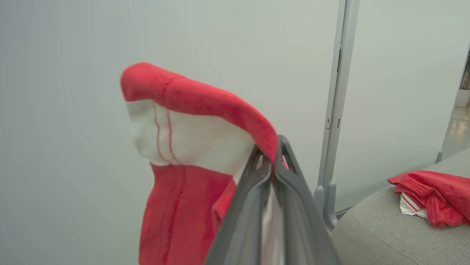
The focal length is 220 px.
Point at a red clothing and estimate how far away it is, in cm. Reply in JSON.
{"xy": [461, 200], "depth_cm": 42.5}
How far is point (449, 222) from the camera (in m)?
0.426
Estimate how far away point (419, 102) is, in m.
0.994
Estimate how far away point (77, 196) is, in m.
0.429
